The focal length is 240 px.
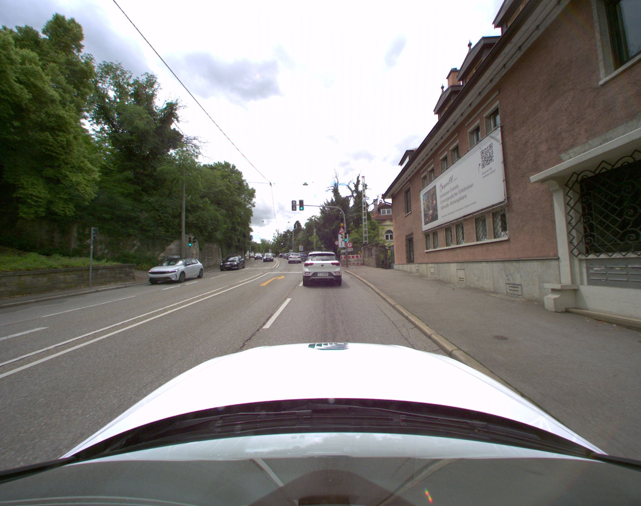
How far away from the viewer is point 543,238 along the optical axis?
5.44 m

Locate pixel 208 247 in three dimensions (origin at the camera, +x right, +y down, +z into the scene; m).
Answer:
(-13.02, -0.66, 28.56)

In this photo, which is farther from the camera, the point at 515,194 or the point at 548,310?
the point at 515,194

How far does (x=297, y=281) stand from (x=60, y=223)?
19430mm

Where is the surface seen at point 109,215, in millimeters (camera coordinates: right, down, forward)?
(-17995, -3145, 21115)

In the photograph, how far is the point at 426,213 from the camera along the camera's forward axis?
465 inches

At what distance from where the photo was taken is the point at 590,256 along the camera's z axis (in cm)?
445

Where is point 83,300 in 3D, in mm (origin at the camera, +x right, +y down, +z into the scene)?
(-9496, 1861, 9927)

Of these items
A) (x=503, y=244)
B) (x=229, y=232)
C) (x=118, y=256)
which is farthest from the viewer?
(x=229, y=232)

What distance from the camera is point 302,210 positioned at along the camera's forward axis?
2264cm

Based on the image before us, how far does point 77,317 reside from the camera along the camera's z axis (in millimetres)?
6880

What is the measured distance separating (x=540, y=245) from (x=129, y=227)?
26513 mm

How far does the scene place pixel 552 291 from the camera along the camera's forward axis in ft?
16.3

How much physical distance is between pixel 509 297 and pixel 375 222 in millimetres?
30748

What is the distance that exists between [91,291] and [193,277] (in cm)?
493

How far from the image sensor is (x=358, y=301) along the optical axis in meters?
7.73

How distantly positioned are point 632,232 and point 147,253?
2655 cm

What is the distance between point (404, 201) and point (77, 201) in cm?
1930

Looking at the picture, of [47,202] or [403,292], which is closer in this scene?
[403,292]

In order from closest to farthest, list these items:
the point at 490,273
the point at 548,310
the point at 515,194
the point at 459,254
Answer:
the point at 548,310 < the point at 515,194 < the point at 490,273 < the point at 459,254

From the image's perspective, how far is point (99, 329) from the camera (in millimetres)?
5518

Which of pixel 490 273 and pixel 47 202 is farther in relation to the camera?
pixel 47 202

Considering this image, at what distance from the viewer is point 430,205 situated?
1135 centimetres
